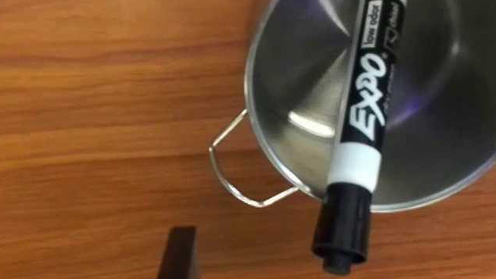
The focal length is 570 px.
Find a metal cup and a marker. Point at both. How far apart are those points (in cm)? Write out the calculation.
Metal cup: at (458, 106), depth ≈ 22.8 cm
Marker: at (369, 87), depth ≈ 20.8 cm
Gap across the image ≈ 3.9 cm
Depth gap = 22.8 - 20.8 = 2.0 cm
Total distance = √(gap across the image² + depth gap²) = √(3.9² + 2.0²) = 4.4 cm
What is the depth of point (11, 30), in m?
0.251
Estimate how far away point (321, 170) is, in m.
0.229
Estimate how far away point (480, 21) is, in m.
0.209
